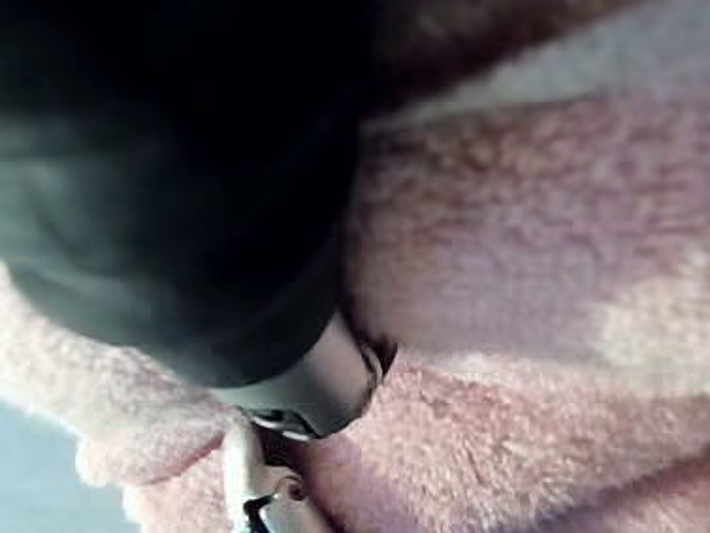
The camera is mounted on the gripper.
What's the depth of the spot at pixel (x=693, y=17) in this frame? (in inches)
Its depth is about 2.9 in.
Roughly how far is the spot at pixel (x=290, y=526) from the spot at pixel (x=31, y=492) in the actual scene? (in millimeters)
Close to 179 mm.
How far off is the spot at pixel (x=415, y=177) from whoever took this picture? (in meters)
The camera is 0.093 m from the spot at pixel (x=415, y=177).
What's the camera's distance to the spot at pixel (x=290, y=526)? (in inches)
The depth is 5.4 in.
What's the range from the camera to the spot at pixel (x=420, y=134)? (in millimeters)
That's 90 mm.
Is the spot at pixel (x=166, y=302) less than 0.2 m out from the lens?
Yes
